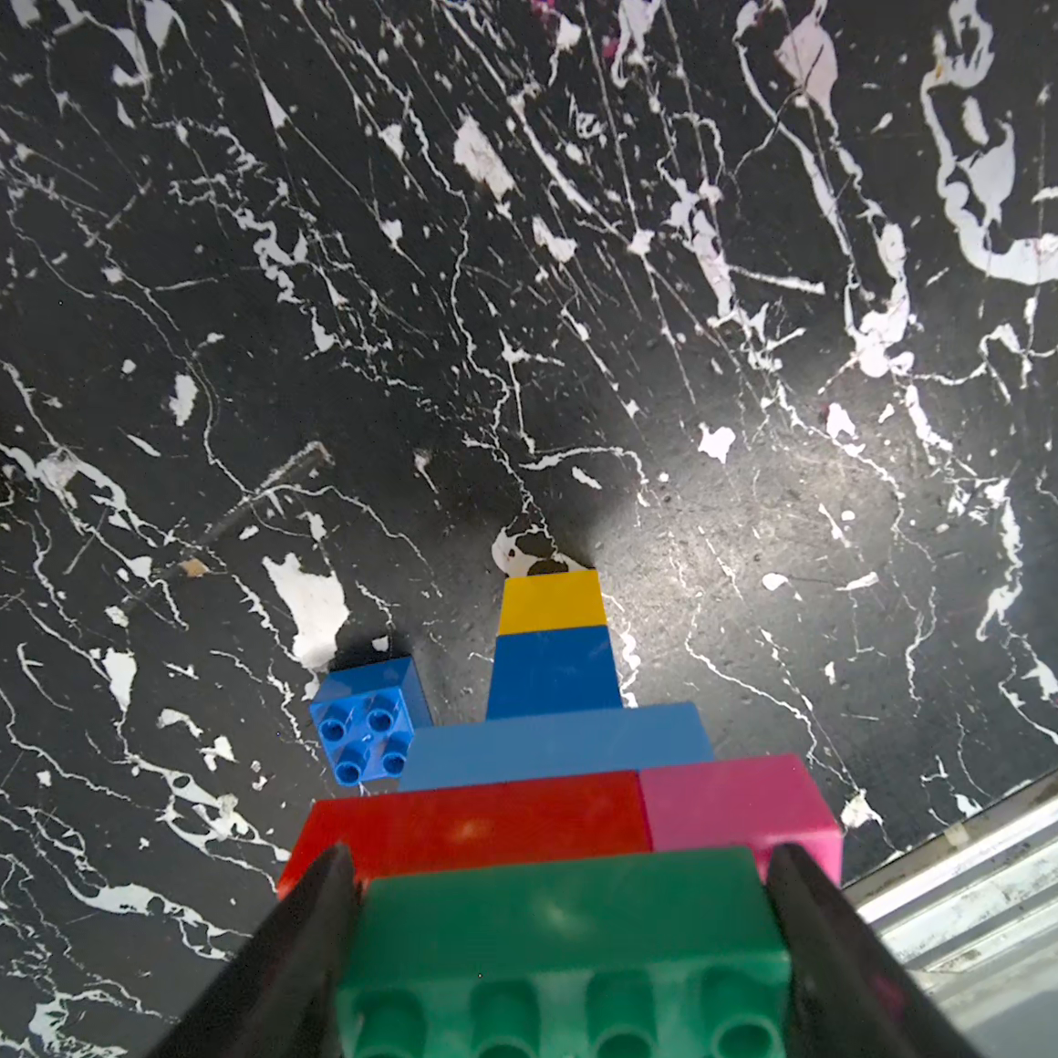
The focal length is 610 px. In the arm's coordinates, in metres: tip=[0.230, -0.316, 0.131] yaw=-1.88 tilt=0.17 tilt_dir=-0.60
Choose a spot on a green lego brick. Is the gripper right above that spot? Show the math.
Green lego brick: at (593, 974)
Where the gripper would land: (564, 880)
Gap right in the image ~ 0.002 m
Gap up in the image ~ 0.003 m
Image right, in the arm's axes = (cos(yaw), sin(yaw)) = (cos(-1.88), sin(-1.88)) = (-0.304, -0.953)
Image up, in the arm's axes = (-sin(yaw), cos(yaw)) = (0.953, -0.304)
Move = gap right * image right + gap up * image up = 0.002 * (-0.304, -0.953) + 0.003 * (0.953, -0.304) = (0.002, -0.003) m
Goal = tip + move = (0.230, -0.316) + (0.002, -0.003) = (0.232, -0.319) m
Length of the move = sqrt(0.002**2 + (-0.003)**2) = 0.004 m
Lined up (within 0.02 m)? 0.004 < 0.02, so yes
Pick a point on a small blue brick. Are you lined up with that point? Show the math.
Small blue brick: at (580, 742)
Where the gripper would land: (564, 880)
Gap right in the image ~ 0.005 m
Gap up in the image ~ 0.002 m
Image right, in the arm's axes = (cos(yaw), sin(yaw)) = (cos(-1.88), sin(-1.88)) = (-0.304, -0.953)
Image up, in the arm's axes = (-sin(yaw), cos(yaw)) = (0.953, -0.304)
Move = gap right * image right + gap up * image up = 0.005 * (-0.304, -0.953) + 0.002 * (0.953, -0.304) = (0.000, -0.005) m
Goal = tip + move = (0.230, -0.316) + (0.000, -0.005) = (0.230, -0.321) m
Length of the move = sqrt(0.000**2 + (-0.005)**2) = 0.005 m
Lined up (within 0.02 m)? 0.005 < 0.02, so yes
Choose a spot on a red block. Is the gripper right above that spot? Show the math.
Red block: at (580, 814)
Where the gripper would land: (564, 880)
Gap right in the image ~ 0.003 m
Gap up in the image ~ 0.001 m
Image right, in the arm's axes = (cos(yaw), sin(yaw)) = (cos(-1.88), sin(-1.88)) = (-0.304, -0.953)
Image up, in the arm's axes = (-sin(yaw), cos(yaw)) = (0.953, -0.304)
Move = gap right * image right + gap up * image up = 0.003 * (-0.304, -0.953) + 0.001 * (0.953, -0.304) = (0.000, -0.003) m
Goal = tip + move = (0.230, -0.316) + (0.000, -0.003) = (0.230, -0.319) m
Length of the move = sqrt(0.000**2 + (-0.003)**2) = 0.003 m
Lined up (within 0.02 m)? 0.003 < 0.02, so yes
